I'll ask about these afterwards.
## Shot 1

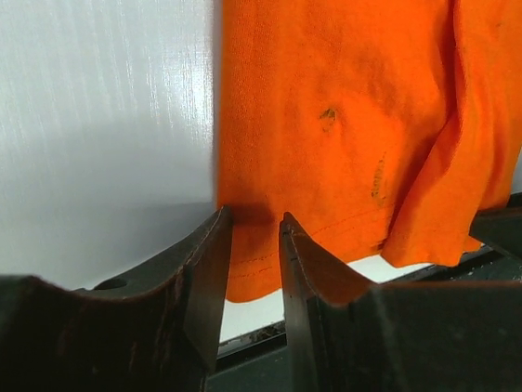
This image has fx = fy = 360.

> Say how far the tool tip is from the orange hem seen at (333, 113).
5.7 centimetres
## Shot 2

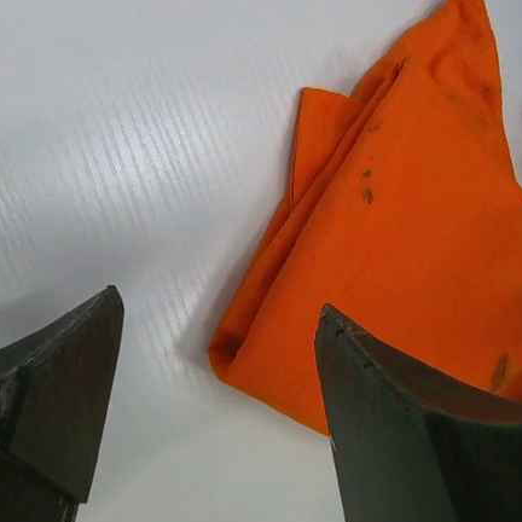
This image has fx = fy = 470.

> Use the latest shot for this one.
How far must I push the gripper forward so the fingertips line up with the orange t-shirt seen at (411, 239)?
7.1 centimetres
